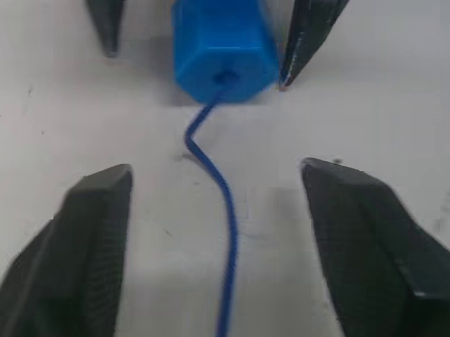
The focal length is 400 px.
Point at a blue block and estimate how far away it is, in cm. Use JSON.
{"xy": [223, 37], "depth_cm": 10.7}
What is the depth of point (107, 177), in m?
0.083
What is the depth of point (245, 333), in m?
0.096
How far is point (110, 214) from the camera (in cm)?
7.2
